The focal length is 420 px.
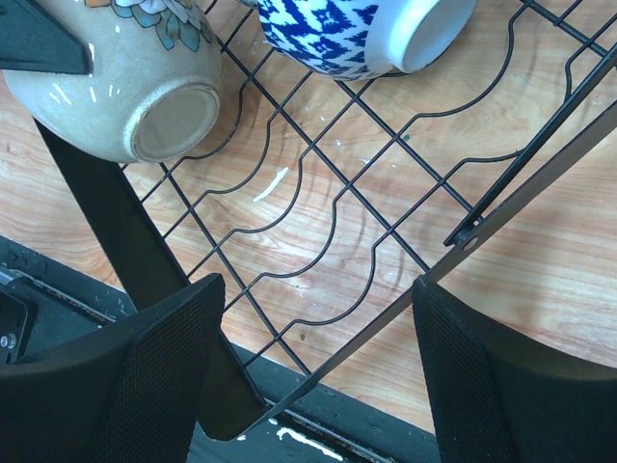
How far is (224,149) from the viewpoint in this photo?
0.303 metres

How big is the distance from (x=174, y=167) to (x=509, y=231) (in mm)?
237

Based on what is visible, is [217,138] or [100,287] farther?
[100,287]

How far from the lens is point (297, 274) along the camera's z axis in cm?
24.7

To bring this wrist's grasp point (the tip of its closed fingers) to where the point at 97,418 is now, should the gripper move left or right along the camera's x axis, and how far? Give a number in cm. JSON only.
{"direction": "left", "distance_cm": 3.9}

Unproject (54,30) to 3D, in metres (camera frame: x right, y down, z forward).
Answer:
(-0.113, -0.089, 0.189)

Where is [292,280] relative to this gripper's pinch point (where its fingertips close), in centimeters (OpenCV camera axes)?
(-1.3, 1.3, 12.0)

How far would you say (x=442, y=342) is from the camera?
10.3 centimetres

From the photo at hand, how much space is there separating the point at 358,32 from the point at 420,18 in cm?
2.5

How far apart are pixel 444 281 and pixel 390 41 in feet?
0.410

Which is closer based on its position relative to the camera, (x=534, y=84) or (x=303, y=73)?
(x=534, y=84)

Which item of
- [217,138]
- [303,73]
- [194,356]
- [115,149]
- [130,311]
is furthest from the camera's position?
[130,311]

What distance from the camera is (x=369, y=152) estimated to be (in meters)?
0.251

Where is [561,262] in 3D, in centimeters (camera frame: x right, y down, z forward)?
(12.5, 1.5, 19.6)

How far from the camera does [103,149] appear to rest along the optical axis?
0.230 m

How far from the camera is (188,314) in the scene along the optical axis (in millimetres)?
114

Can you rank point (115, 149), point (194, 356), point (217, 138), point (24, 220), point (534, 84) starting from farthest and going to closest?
point (24, 220) → point (217, 138) → point (115, 149) → point (534, 84) → point (194, 356)

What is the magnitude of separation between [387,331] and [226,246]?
129mm

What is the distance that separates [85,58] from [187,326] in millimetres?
153

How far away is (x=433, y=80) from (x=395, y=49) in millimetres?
72

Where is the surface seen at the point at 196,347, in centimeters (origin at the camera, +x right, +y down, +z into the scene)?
(-3.1, 3.3, 11.9)

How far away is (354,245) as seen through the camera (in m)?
0.251

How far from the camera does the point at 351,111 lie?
0.260 metres

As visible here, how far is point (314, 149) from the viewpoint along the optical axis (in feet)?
0.856

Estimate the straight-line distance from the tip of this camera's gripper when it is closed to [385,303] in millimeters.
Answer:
100

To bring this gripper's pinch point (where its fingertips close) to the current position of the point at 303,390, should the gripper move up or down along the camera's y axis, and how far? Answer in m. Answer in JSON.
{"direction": "down", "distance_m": 0.069}

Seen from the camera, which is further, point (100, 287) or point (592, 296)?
point (100, 287)
